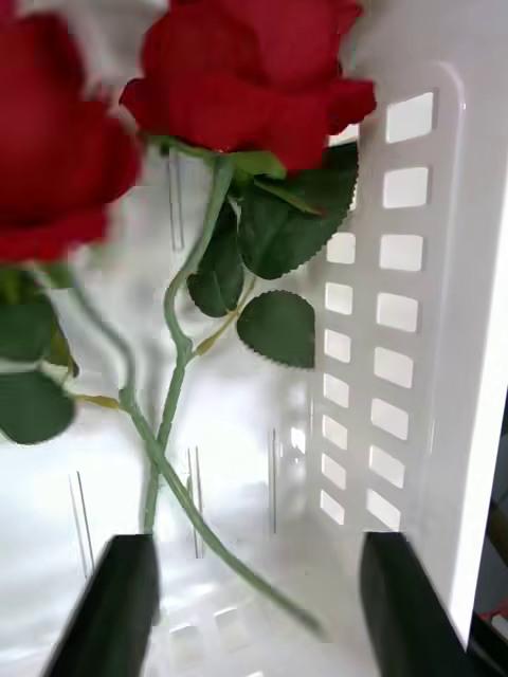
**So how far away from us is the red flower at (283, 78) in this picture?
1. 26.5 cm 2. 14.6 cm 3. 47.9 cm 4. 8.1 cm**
2. 14.6 cm

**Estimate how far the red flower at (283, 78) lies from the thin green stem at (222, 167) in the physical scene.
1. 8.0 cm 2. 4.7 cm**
2. 4.7 cm

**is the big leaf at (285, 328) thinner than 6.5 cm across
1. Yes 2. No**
1. Yes

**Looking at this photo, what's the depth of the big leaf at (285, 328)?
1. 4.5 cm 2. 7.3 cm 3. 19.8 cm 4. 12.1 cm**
3. 19.8 cm

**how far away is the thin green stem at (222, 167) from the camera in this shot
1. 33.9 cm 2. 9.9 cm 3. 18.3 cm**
3. 18.3 cm

